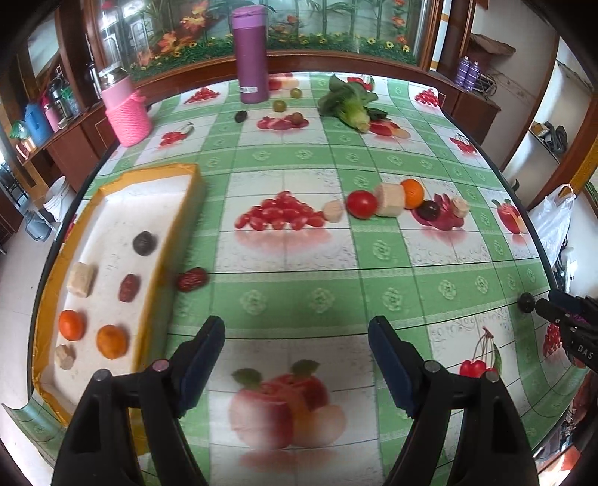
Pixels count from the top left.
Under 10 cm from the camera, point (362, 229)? no
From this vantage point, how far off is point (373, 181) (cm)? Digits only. 26.8
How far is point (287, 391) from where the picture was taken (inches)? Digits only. 6.1
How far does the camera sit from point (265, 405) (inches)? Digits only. 5.9
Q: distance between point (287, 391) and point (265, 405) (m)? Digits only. 0.021
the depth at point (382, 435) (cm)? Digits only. 13.4
